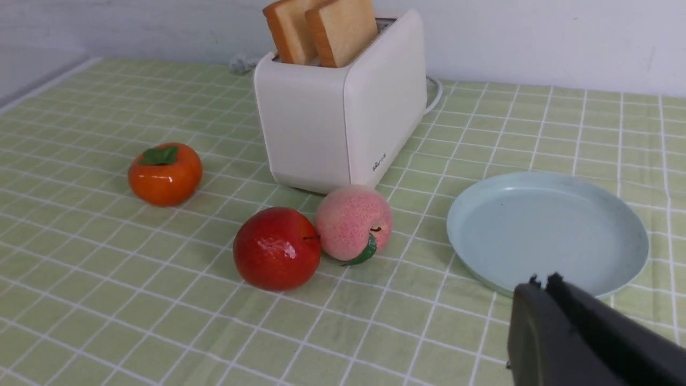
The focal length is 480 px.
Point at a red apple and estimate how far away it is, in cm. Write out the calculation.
Pixel: (277, 249)
Edge pixels: (238, 270), (316, 231)
Span in pixels = sqrt((316 - 238)**2 + (270 - 231)**2) = 87 px
Real span ~ 8.2 cm
Depth = focal length * real span / span in pixels = 480 * 8.2 / 87 = 45.2 cm
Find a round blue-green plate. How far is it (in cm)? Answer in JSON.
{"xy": [546, 230], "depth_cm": 50.5}
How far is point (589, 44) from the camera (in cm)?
68.9
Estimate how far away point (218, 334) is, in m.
0.45
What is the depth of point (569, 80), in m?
0.73
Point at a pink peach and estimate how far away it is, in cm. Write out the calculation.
Pixel: (353, 222)
Edge pixels: (318, 233), (390, 209)
Span in pixels = sqrt((390 - 318)**2 + (233 - 209)**2) = 76 px
Real span ~ 7.6 cm
Depth = focal length * real span / span in pixels = 480 * 7.6 / 76 = 48.0 cm
